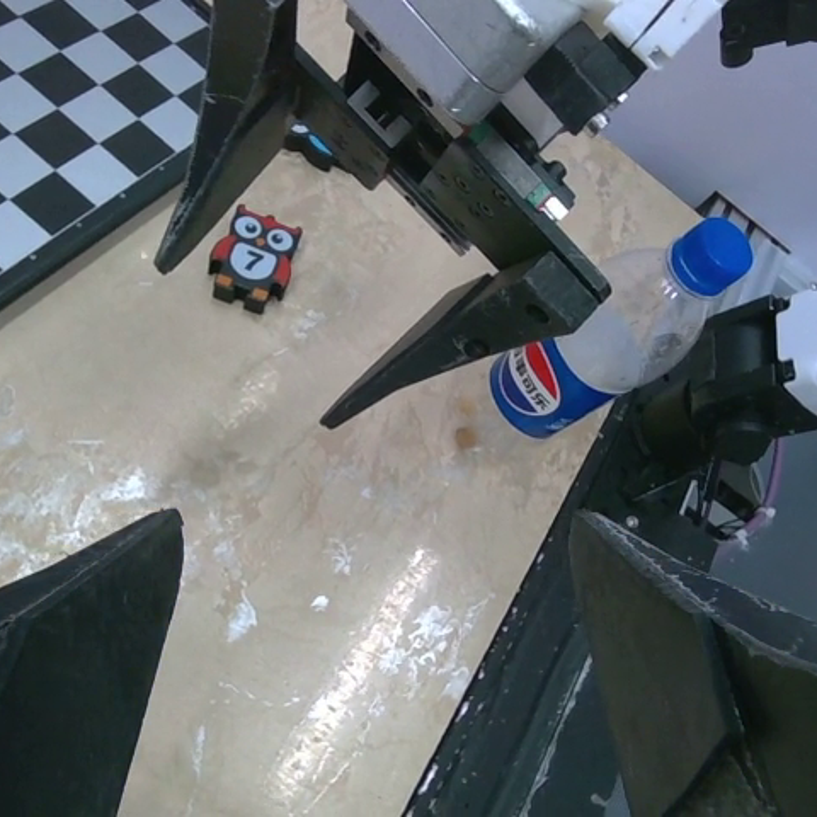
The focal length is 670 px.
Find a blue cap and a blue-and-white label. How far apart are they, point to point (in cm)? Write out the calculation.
Blue cap: pixel (712, 256), depth ≈ 27.8 cm
Blue-and-white label: pixel (538, 392), depth ≈ 38.3 cm
Difference in the image plane ≈ 7.6 cm
Depth difference = 38.3 − 27.8 = 10.5 cm
Total distance = √(difference in the image plane² + depth difference²) = √(7.6² + 10.5²) = 13.0 cm
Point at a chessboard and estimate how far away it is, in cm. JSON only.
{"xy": [34, 119], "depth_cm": 43.0}
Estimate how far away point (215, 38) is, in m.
0.183
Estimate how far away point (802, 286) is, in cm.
66.0
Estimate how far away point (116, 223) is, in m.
0.432
